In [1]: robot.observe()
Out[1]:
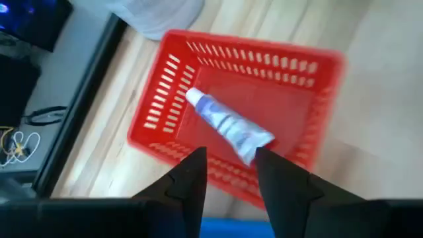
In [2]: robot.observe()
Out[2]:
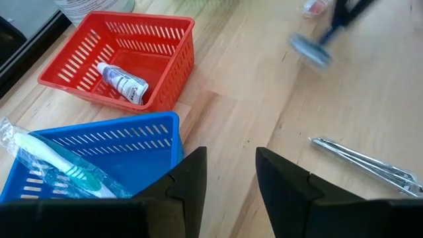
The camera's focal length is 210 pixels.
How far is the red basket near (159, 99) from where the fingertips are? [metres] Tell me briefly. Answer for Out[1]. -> It's 0.12 m.
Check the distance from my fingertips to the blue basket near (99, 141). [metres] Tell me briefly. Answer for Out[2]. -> It measures 0.15 m.
